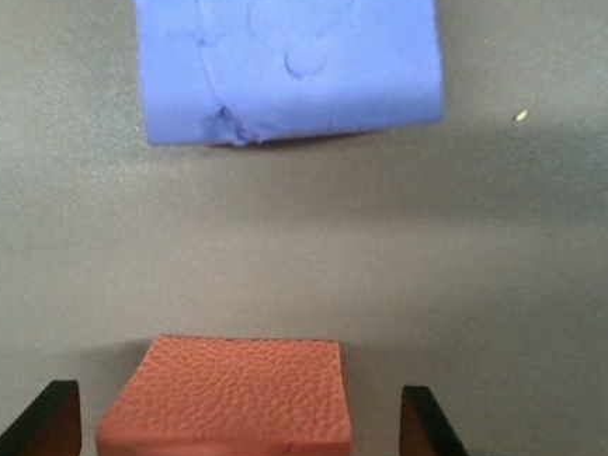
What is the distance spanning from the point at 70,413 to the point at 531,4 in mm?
175

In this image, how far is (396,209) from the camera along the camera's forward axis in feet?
0.564

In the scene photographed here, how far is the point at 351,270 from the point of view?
17.5 centimetres

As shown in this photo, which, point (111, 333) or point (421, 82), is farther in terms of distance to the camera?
point (111, 333)

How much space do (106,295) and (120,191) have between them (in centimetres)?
3.5

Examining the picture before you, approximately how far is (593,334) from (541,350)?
1.7 cm

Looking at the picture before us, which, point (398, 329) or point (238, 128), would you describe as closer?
point (238, 128)

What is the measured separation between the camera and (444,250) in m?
0.174

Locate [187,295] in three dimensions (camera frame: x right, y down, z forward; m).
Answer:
(-0.038, 0.022, 0.176)

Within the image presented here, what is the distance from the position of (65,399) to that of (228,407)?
0.043 m

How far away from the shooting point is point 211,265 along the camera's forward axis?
0.175m

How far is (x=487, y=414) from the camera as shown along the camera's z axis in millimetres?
182

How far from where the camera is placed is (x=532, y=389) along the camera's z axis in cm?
18.1

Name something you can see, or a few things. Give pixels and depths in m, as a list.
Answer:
- small matte orange foam-like cube (226, 437): 0.123 m
- purple-blue cube (285, 2): 0.106 m

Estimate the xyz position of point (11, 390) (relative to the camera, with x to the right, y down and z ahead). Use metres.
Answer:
(-0.100, 0.056, 0.182)

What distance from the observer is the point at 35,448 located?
0.122 metres

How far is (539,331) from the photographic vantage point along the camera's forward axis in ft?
0.583
